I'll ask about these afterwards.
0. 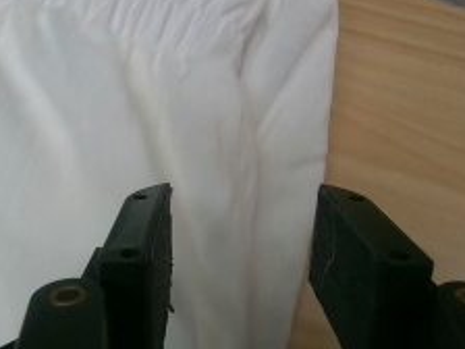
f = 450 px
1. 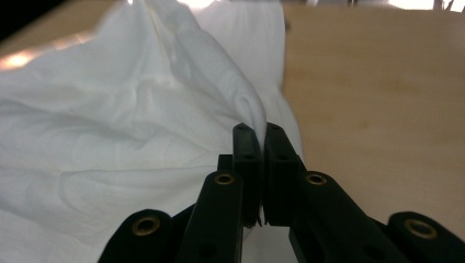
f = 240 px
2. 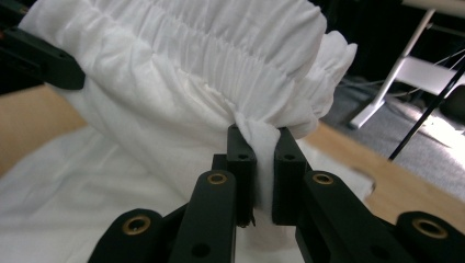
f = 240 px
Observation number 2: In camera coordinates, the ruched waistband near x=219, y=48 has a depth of 9.9 centimeters.
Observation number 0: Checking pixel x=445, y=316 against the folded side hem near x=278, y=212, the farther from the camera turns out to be the folded side hem near x=278, y=212.
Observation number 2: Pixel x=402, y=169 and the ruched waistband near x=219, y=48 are 43.8 centimeters apart.
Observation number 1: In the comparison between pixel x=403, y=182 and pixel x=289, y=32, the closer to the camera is pixel x=403, y=182.
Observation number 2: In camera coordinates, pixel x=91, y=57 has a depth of 13.4 centimeters.
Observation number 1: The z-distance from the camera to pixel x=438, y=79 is 27.6 centimeters.
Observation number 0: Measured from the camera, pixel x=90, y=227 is 14.7 centimeters away.
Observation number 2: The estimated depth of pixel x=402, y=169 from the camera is 40.4 centimeters.
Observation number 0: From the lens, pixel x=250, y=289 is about 13.9 centimeters away.
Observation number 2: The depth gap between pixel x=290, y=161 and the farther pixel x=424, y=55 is 150.2 centimeters.
